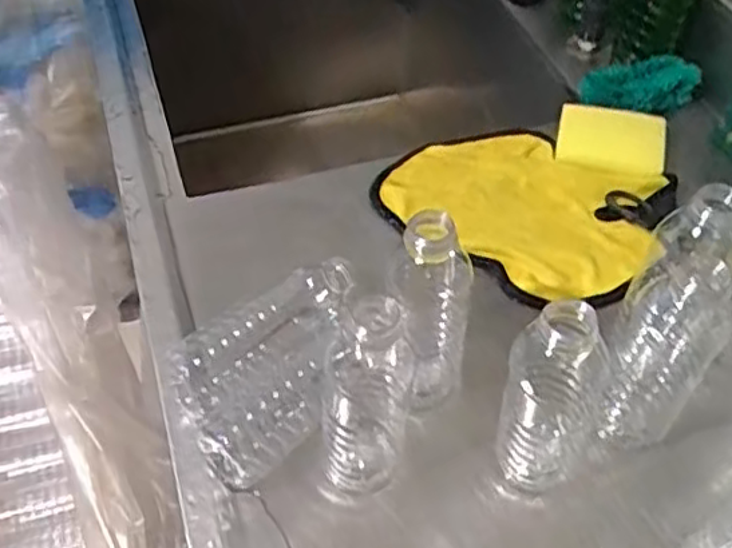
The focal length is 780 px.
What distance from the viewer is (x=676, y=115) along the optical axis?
0.855 metres

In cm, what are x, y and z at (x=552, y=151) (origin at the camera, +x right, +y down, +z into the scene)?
(18.3, -12.1, 78.0)

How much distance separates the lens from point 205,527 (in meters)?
0.525

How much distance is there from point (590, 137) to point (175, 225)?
409 millimetres

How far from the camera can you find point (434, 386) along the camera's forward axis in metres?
0.605

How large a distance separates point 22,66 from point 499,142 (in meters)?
1.018

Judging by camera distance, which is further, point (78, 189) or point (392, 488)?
point (78, 189)

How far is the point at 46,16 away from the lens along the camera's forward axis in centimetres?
149.2

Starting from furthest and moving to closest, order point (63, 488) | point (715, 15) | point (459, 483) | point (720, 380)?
point (63, 488)
point (715, 15)
point (720, 380)
point (459, 483)

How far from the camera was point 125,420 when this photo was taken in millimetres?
715

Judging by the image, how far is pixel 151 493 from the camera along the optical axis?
771mm

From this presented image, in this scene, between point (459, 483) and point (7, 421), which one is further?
point (7, 421)

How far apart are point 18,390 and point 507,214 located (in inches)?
22.19

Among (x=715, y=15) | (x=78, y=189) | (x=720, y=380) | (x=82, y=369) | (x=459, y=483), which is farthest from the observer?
(x=78, y=189)

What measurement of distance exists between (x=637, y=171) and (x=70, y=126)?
100.4cm

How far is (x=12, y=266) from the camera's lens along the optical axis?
77.6cm

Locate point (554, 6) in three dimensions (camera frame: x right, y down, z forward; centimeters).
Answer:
(22.2, -31.6, 93.0)

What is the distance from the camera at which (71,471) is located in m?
0.823

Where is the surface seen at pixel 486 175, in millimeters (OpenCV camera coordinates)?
(117, -96, 768)

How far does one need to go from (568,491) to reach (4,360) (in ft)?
1.995

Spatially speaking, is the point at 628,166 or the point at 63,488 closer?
the point at 628,166

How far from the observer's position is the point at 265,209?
0.761m

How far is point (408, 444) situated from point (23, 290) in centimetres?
46.3
